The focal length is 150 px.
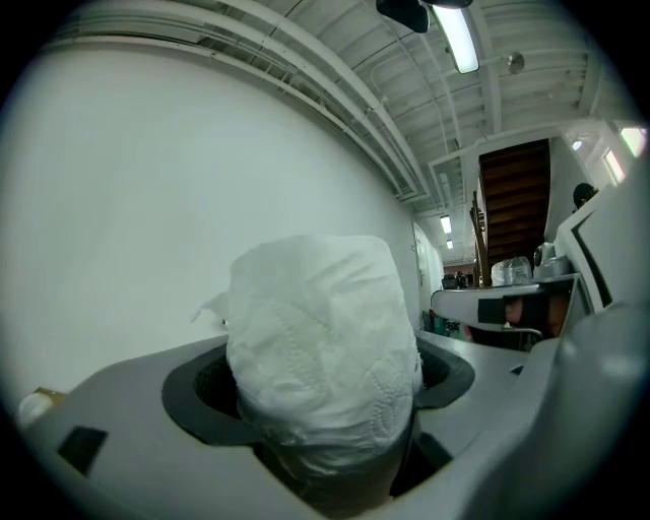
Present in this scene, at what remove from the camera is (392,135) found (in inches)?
51.63

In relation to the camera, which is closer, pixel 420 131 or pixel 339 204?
pixel 339 204

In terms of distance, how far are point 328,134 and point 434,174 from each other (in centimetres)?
162.6

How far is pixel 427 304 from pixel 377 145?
3.145m

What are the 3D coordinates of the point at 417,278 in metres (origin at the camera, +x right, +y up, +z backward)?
(1.702, -0.395, -2.575)

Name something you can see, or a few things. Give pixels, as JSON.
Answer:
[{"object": "roll", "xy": [323, 349]}]

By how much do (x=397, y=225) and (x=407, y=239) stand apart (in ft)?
1.565

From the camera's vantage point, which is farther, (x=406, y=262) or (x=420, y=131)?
(x=406, y=262)

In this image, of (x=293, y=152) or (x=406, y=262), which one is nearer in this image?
(x=293, y=152)

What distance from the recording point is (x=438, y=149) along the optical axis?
1.621 m

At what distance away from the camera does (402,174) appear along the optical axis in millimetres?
1836

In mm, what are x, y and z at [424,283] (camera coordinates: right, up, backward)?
(2026, -546, -2829)

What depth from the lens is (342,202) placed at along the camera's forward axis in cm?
121.7

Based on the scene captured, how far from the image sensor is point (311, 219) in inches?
36.91

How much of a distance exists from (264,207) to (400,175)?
2.180 m

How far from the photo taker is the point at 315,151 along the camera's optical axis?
42.59 inches

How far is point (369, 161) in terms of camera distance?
1.805 m

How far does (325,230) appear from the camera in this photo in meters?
1.013
